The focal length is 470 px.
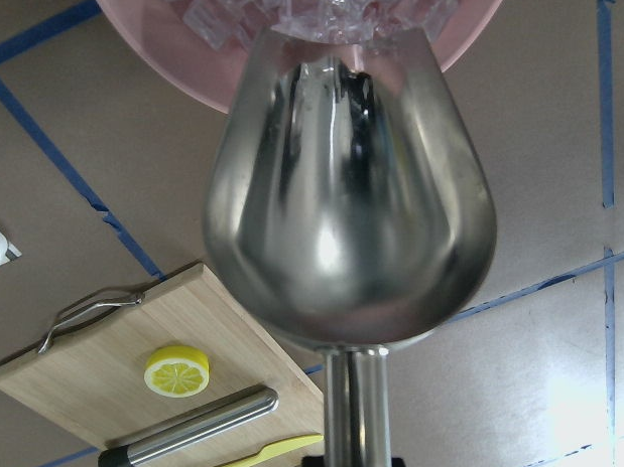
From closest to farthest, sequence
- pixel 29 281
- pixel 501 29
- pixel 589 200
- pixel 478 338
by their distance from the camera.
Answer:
pixel 501 29 < pixel 29 281 < pixel 589 200 < pixel 478 338

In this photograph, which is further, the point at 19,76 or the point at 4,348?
the point at 4,348

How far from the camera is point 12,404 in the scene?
486 millimetres

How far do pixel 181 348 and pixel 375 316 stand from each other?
36.0cm

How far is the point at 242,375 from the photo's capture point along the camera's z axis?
0.48 meters

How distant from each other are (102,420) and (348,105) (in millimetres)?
489

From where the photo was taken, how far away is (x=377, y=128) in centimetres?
13.3

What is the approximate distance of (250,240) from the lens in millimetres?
130

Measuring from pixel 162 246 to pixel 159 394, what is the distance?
17.8 cm

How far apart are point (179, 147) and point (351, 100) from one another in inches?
9.44

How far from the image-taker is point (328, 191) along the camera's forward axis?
0.418 ft

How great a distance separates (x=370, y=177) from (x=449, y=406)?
1.791 ft

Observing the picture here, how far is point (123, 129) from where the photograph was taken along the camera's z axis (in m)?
0.33

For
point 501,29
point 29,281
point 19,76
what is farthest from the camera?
point 29,281

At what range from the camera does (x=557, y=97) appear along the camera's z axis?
0.36m

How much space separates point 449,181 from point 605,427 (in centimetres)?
73.8

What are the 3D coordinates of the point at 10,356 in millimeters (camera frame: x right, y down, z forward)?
(-292, 120, 451)

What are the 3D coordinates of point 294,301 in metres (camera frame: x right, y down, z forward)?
(-0.005, 0.018, 0.125)

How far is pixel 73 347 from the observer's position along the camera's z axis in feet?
1.41

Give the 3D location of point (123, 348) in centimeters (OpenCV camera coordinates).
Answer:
(-17.6, 10.8, 43.7)

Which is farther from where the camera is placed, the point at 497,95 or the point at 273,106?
the point at 497,95

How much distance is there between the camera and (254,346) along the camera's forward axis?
1.509 ft

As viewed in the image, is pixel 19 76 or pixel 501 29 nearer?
pixel 19 76
